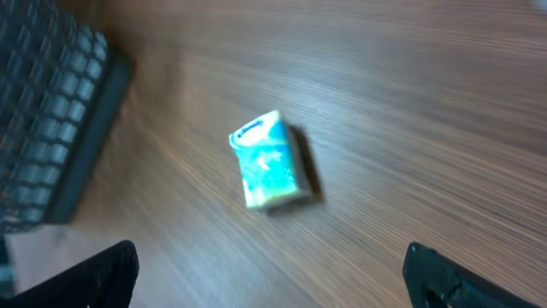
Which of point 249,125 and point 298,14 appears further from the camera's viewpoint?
point 298,14

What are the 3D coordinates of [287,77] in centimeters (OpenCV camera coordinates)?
(1.6, -7.3, 26.9)

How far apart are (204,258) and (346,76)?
0.22 meters

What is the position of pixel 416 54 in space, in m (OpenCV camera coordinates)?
(0.108, -0.073, 0.205)

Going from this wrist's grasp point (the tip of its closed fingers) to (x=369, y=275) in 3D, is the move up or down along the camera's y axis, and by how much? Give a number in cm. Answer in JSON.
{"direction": "down", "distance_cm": 4.9}

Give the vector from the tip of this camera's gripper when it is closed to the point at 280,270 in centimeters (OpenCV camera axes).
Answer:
(0.8, 6.2, 13.2)

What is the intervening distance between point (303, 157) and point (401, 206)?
0.280 ft

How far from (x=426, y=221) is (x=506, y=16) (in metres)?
0.14

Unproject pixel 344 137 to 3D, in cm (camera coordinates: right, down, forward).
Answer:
(5.9, -1.3, 22.2)

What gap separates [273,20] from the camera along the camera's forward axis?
297 mm

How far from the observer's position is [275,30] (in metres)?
0.29

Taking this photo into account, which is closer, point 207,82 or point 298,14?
point 298,14

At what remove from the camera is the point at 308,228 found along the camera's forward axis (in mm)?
221

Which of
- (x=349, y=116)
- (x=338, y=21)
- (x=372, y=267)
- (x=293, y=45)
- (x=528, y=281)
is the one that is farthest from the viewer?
(x=293, y=45)

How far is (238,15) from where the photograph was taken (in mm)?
334

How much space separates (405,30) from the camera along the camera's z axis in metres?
0.21

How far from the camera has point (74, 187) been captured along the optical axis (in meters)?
0.46

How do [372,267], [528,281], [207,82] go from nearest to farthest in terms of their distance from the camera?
[528,281], [372,267], [207,82]

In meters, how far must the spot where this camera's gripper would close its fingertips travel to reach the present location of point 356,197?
0.13

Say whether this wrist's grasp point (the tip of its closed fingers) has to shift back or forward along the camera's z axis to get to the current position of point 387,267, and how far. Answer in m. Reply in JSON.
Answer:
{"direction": "forward", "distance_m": 0.089}

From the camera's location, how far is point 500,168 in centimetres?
16.2

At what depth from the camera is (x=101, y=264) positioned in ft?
0.25

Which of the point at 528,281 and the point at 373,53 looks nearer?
the point at 528,281

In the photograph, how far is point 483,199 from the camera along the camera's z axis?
0.535ft

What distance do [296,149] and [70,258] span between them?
432 mm

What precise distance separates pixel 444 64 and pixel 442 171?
0.08 metres

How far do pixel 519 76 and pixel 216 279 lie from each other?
27.8 centimetres
